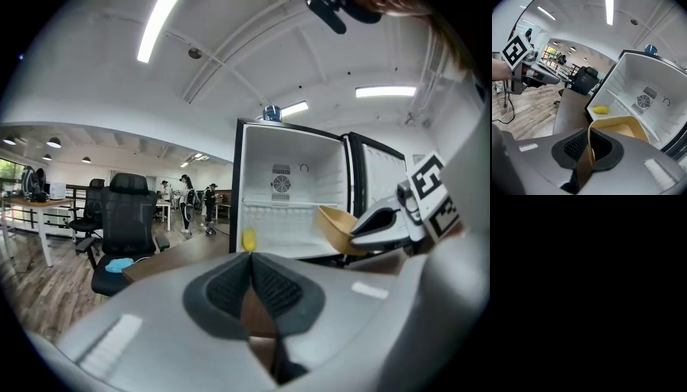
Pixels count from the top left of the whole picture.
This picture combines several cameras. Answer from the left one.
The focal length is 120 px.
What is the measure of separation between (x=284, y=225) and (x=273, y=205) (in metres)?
0.114

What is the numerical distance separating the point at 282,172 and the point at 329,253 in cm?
40.6

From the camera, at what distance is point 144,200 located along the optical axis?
0.835 m

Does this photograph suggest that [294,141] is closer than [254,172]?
Yes

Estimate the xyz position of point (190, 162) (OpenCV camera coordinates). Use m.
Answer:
(-2.614, -1.519, 4.960)

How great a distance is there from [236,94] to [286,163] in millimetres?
2828

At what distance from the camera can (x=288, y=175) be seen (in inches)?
21.64

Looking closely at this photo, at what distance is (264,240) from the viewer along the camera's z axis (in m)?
0.471

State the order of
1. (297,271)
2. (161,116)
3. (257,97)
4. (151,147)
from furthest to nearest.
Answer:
(151,147)
(257,97)
(161,116)
(297,271)

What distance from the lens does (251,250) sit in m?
0.351

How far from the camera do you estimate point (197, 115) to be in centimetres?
259.9

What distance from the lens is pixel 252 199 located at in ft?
1.765

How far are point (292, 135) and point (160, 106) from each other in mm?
3140

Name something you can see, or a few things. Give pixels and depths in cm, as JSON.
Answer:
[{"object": "container", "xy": [337, 227], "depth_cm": 18.5}]

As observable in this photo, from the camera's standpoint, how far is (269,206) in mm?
545

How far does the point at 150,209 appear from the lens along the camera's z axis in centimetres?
87.2

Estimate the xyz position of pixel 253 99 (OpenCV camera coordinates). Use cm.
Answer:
(16.0, -235.7, 234.4)

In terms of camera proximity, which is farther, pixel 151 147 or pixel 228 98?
pixel 151 147
